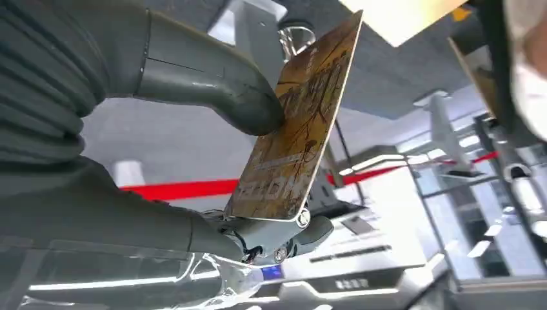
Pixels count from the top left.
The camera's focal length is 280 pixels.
Is the point at x=253, y=54 nearer to the point the photo was taken from than the point at x=291, y=47? Yes or no?
Answer: yes
How long would a straight line from the point at x=253, y=54 to the point at x=291, y=47 be in meters?
Answer: 0.51
